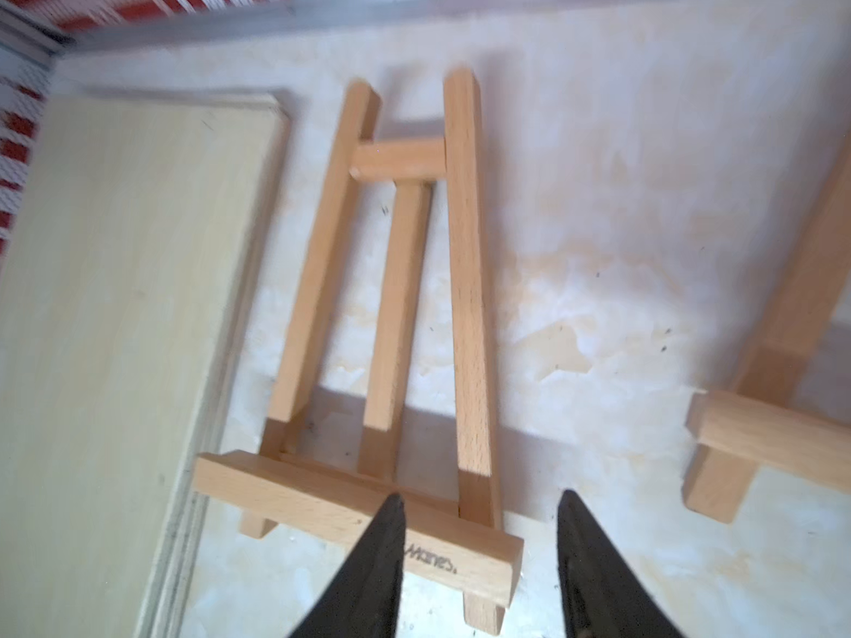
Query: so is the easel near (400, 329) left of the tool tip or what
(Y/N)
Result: Y
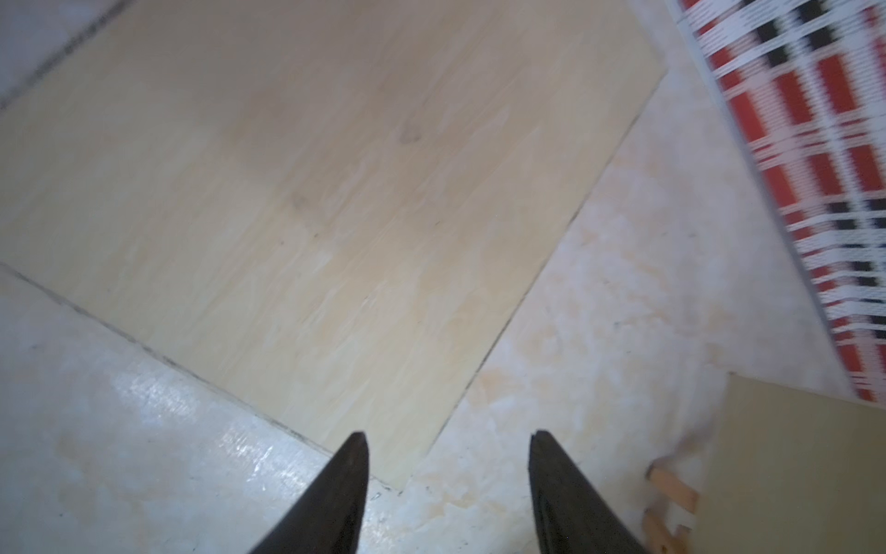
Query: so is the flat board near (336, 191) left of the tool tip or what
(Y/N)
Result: Y
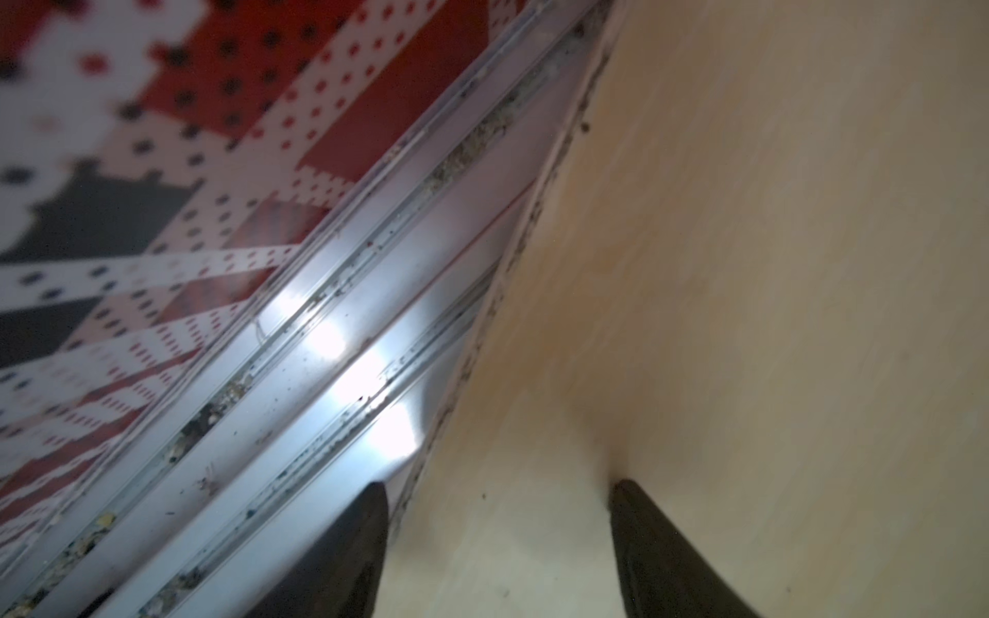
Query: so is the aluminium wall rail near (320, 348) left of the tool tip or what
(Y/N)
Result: Y
